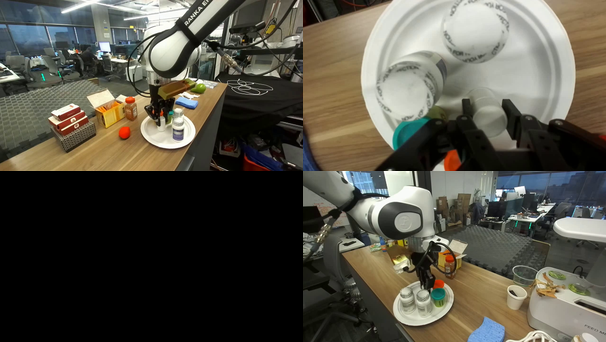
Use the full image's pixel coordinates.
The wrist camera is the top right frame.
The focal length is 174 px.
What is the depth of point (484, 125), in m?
0.149
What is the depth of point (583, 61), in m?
0.190
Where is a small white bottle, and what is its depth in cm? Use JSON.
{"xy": [488, 114], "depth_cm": 14.7}
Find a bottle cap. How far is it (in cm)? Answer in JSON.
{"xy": [473, 28], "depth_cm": 10.2}
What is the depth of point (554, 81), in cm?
18.0
